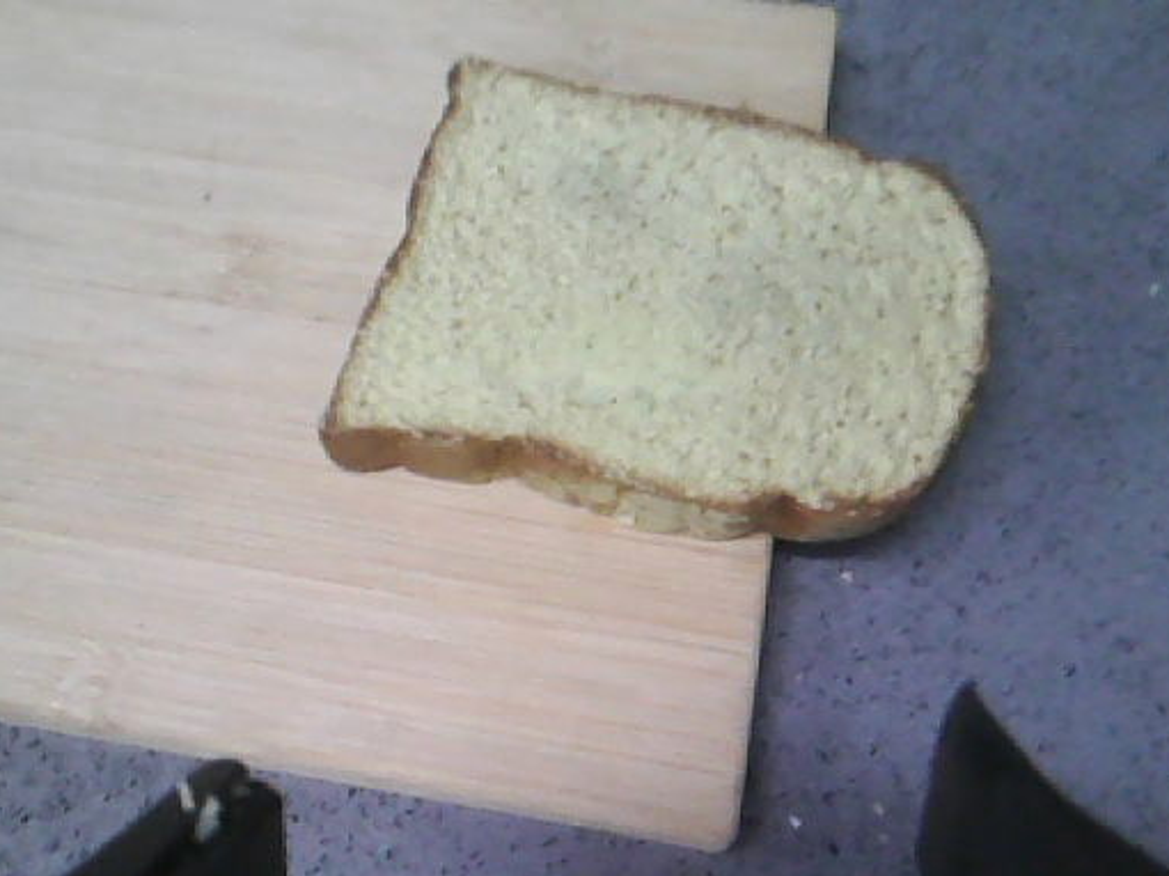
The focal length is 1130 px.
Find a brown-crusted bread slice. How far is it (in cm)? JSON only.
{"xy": [688, 319], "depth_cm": 26.1}
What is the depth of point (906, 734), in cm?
25.5
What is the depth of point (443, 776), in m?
0.236
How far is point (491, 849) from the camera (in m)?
0.247
